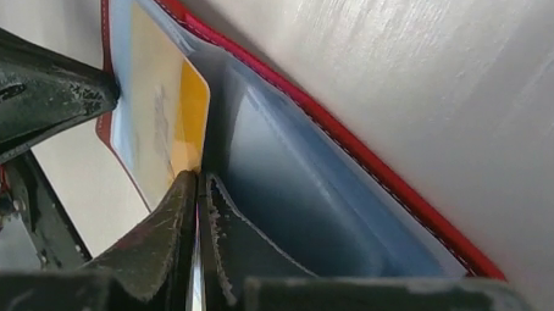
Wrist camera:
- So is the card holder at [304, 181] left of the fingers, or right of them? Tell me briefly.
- To line up with the card holder at [304, 181], the gripper must shift right.
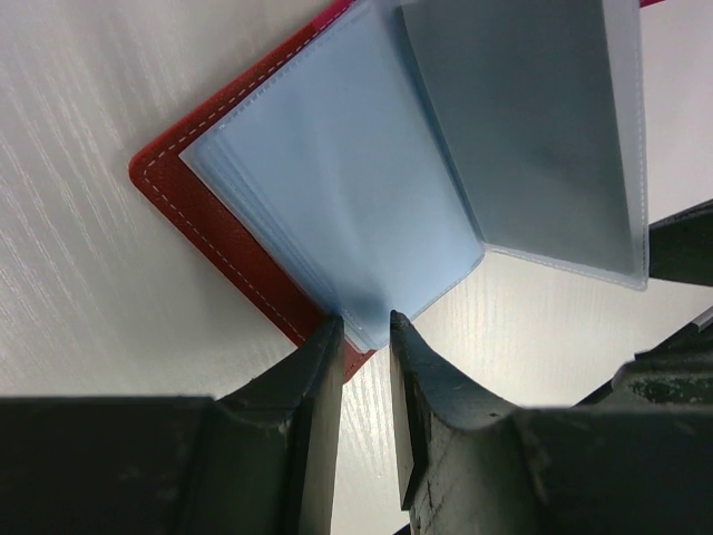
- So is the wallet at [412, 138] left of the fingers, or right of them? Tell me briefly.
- To line up with the wallet at [412, 138], the gripper must shift right.
